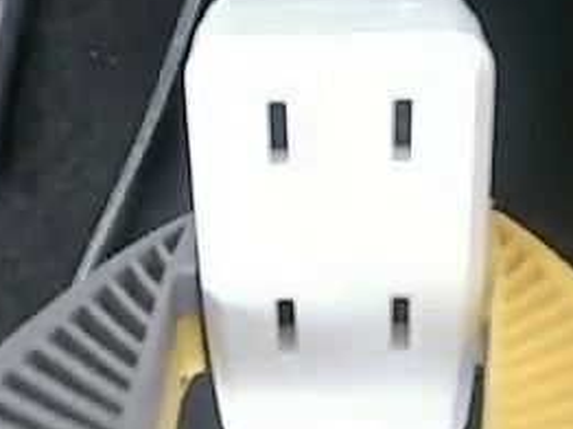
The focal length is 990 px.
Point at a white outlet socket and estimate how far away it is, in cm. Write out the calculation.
Position in the image: (340, 217)
Endpoints: (195, 230), (484, 230)
Size in the image = 484 - 195 = 289 px
Actual size ≈ 3.2 cm
Depth = focal length · actual size / size in the image = 990 · 3.2 / 289 = 11.0 cm
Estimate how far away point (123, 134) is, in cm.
14.1
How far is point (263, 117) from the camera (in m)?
0.104
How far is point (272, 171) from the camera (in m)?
0.106
